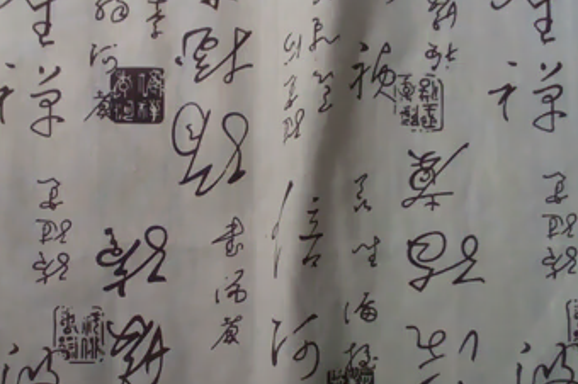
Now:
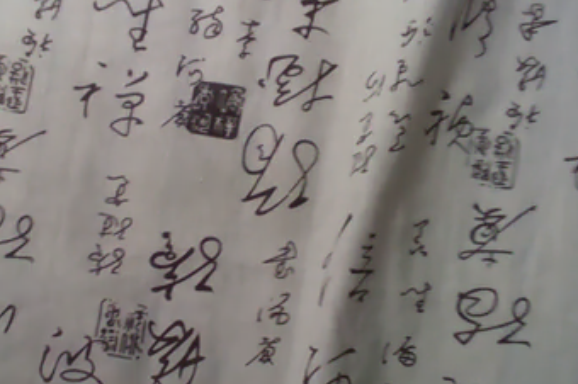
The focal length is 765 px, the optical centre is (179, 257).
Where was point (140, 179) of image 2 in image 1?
[71, 178]
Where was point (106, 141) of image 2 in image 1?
[29, 145]
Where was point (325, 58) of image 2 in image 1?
[238, 26]
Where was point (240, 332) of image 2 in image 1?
[200, 316]
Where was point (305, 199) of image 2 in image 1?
[242, 172]
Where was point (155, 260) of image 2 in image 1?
[102, 259]
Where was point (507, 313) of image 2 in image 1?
[457, 253]
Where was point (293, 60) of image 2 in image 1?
[206, 33]
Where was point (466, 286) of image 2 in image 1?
[414, 233]
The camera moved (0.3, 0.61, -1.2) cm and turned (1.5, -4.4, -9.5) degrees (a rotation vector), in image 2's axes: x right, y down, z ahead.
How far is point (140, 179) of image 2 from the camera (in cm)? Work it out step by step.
Match in image 1: (71, 178)
Lens distortion: small
With the camera's turn undone = (71, 178) rotated by (-1.5, 4.4, 9.5) degrees = (143, 187)
Parallax in y = 187 - 179 = 8 px, too small to triangulate
Estimated depth ~ 43.2 cm
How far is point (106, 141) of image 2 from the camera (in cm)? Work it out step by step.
Match in image 1: (29, 145)
Lens distortion: small
With the camera's turn undone = (29, 145) rotated by (-1.5, 4.4, 9.5) degrees = (108, 148)
Parallax in y = 148 - 141 = 7 px, too small to triangulate
Estimated depth ~ 43.4 cm
